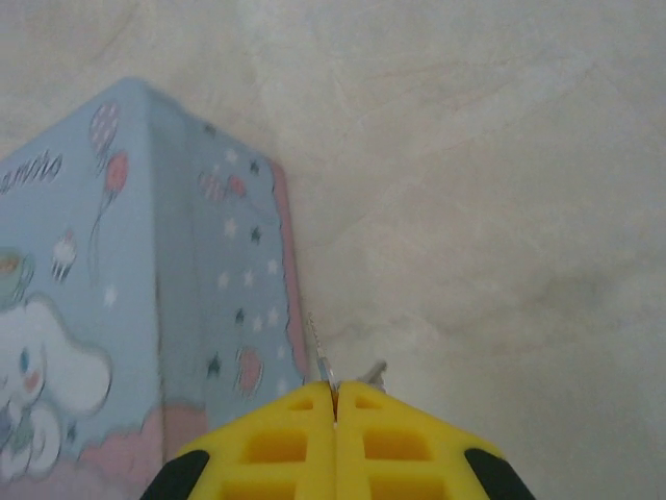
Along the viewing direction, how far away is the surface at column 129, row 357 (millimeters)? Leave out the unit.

110

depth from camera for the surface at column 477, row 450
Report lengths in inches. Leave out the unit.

2.5

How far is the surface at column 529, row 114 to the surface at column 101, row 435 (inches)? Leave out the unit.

6.6

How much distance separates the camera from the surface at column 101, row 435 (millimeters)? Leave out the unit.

112

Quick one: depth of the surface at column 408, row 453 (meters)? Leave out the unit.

0.073

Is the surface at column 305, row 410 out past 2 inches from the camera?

Yes.

